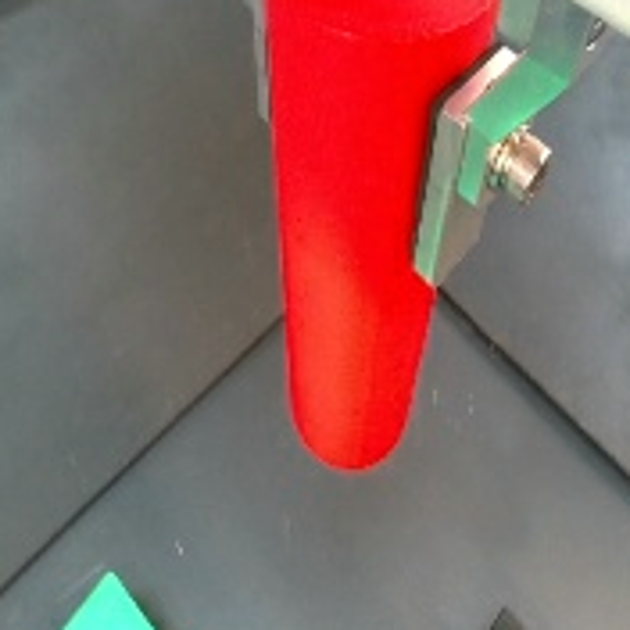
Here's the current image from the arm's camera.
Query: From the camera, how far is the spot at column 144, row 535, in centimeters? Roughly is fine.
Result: Roughly 35 centimeters.
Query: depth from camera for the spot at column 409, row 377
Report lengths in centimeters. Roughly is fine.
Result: 21 centimeters, roughly.
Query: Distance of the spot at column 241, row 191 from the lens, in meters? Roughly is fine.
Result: Looks like 0.39 meters.
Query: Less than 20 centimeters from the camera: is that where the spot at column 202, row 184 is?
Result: Nope.
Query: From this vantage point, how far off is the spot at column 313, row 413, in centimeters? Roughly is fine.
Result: 22 centimeters from the camera.
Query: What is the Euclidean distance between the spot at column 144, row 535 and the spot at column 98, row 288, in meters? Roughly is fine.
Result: Looks like 0.12 meters.
